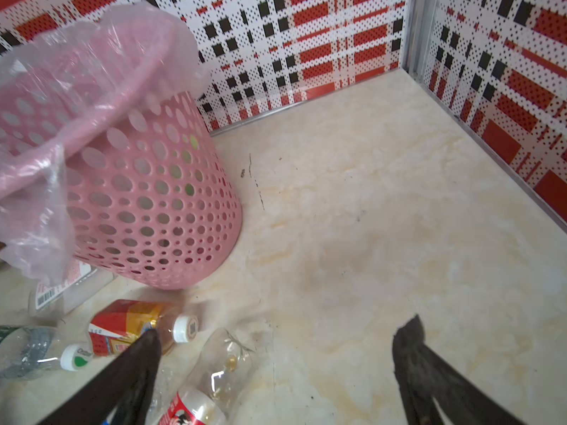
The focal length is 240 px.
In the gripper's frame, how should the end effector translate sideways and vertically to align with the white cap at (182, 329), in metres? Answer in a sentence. In the gripper's own frame, pointing the fingers straight at the white cap at (182, 329) calls for a shift of 0.11 m left and 0.17 m down.
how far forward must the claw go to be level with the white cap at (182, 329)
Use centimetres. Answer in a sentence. Ignoring sideways offset, the white cap at (182, 329) is ahead of the fingertips along the gripper's pointing direction by 14 cm.
